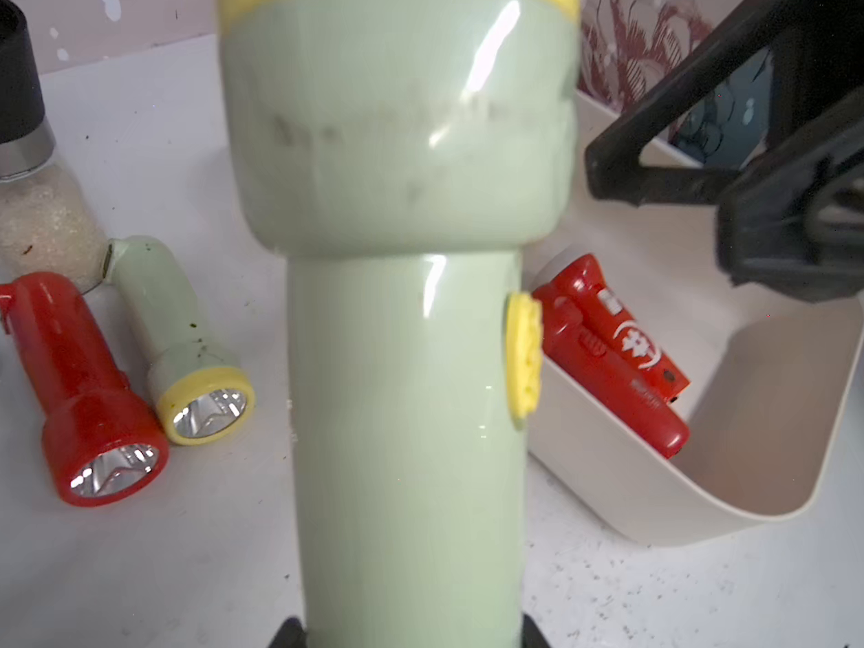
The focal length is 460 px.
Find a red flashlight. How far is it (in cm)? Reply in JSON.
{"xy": [101, 439], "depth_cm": 19.7}
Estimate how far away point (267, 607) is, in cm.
21.2
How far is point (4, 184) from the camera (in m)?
0.222
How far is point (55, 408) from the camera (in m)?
0.205
